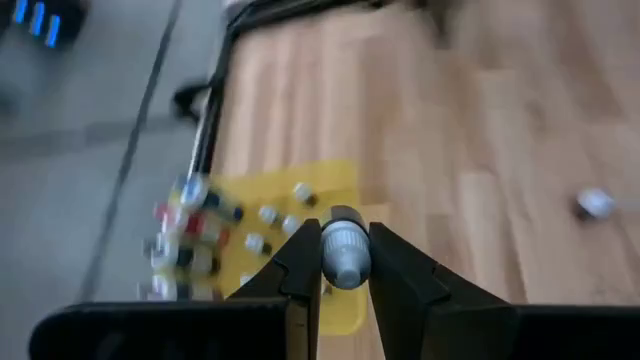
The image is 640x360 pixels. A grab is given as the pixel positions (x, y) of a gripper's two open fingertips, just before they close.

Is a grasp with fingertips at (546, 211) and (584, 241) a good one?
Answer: No

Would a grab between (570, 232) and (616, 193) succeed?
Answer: Yes

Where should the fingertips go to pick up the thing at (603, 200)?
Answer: [[571, 193], [609, 223]]

